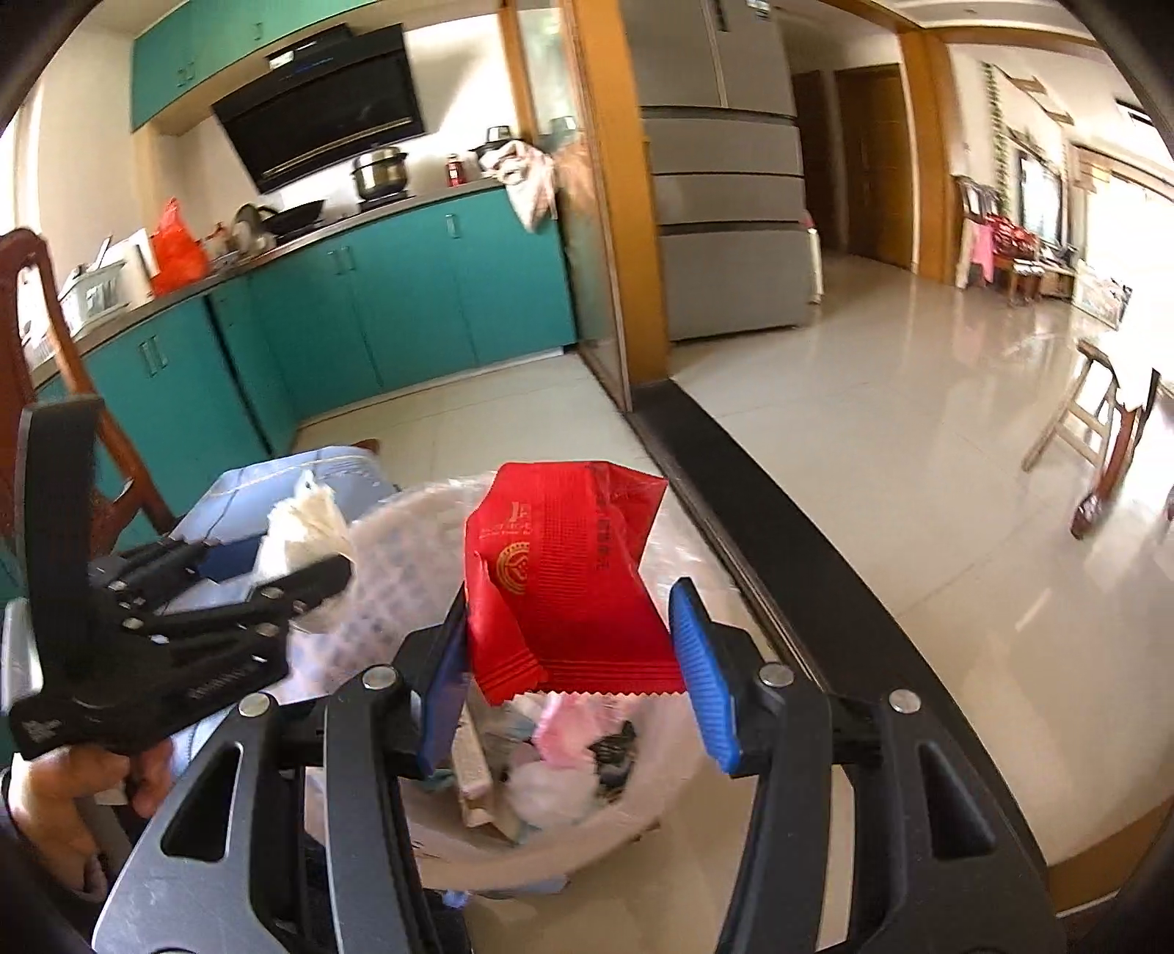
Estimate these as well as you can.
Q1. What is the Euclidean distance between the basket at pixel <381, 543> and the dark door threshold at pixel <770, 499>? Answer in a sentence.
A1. It's about 85.1 cm.

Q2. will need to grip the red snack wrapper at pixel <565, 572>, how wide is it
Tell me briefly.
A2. 4.4 cm

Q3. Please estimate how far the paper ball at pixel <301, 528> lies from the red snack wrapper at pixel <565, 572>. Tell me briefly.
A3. About 14.4 cm apart.

